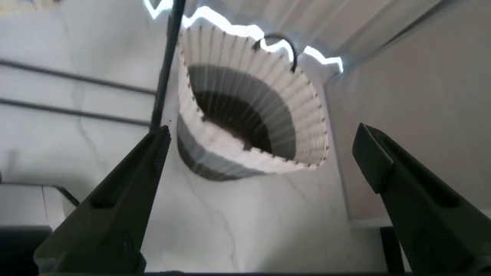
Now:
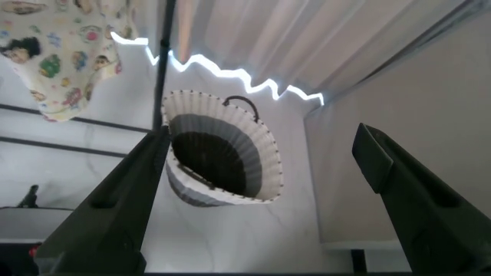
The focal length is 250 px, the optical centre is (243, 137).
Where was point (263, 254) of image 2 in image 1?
[288, 235]
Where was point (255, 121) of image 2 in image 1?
[292, 70]
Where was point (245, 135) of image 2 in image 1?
[273, 92]
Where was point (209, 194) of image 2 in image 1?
[237, 159]
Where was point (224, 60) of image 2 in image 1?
[236, 12]
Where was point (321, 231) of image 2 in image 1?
[348, 208]
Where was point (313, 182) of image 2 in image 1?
[337, 155]
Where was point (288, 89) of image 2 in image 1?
[305, 51]
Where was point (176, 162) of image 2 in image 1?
[201, 113]
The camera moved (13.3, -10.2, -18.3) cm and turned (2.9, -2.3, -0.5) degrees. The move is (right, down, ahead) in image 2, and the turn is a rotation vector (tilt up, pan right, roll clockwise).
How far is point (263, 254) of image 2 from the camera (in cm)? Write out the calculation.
Same point in image 1: (288, 235)
Lens distortion: small
Without the rotation = (288, 235) rotated by (-2.9, 2.3, 0.5) degrees = (299, 251)
Shift in x = 299 - 263 = 36 px
Pixels from centre = 299 - 243 = 56 px
Depth = (focal length * move right - pixels from centre * move ahead) / shift = (250 * 13.3 - 56 * (-18.3)) / 36 = (3325 - (-1024.8)) / 36 = 4349.8 / 36 = 120.8 cm
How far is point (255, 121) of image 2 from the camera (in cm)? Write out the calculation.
Same point in image 1: (292, 70)
Lens distortion: small
Without the rotation = (292, 70) rotated by (-2.9, 2.3, 0.5) degrees = (302, 83)
Shift in x = 302 - 255 = 47 px
Pixels from centre = 302 - 243 = 59 px
Depth = (focal length * move right - pixels from centre * move ahead) / shift = (250 * 13.3 - 59 * (-18.3)) / 47 = (3325 - (-1079.7)) / 47 = 4404.7 / 47 = 93.7 cm
